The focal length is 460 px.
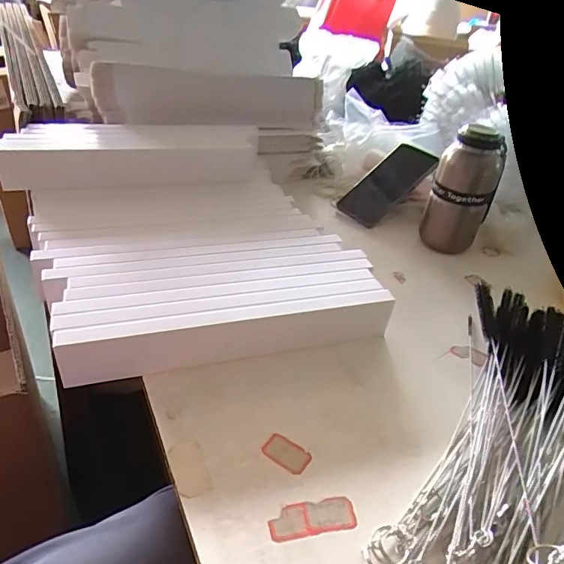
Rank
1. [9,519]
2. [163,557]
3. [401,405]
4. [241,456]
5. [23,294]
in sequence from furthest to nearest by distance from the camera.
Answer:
[23,294]
[9,519]
[401,405]
[241,456]
[163,557]

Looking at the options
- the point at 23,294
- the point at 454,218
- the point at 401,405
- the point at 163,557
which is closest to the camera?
the point at 163,557

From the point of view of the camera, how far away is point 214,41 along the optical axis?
1076 millimetres

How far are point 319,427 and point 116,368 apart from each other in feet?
0.594

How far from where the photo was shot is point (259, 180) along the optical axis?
64.7 cm

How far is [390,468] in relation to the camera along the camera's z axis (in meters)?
0.360

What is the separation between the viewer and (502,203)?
651 millimetres

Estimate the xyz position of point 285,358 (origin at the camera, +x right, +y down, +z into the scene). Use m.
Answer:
(0.003, 0.074, 0.448)

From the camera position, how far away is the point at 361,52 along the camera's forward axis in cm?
96.3

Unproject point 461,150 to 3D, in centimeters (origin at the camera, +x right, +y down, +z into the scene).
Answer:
(22.3, -16.4, 57.4)

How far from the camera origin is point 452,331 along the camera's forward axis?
0.499 metres

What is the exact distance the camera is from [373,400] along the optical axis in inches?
16.49

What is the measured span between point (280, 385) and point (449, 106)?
568mm

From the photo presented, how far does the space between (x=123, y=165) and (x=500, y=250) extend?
0.518 metres

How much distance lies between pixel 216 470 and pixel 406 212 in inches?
18.70

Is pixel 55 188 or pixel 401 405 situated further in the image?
pixel 55 188

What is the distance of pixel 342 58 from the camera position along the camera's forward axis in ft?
3.205

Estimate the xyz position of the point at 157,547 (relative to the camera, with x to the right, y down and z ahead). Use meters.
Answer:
(-0.086, 0.184, 0.320)

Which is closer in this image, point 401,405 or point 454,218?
point 401,405

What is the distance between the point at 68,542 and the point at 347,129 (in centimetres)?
70.2

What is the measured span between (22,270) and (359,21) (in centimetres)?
127.9

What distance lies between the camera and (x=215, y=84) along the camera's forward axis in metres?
0.690

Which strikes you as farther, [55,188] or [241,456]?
[55,188]
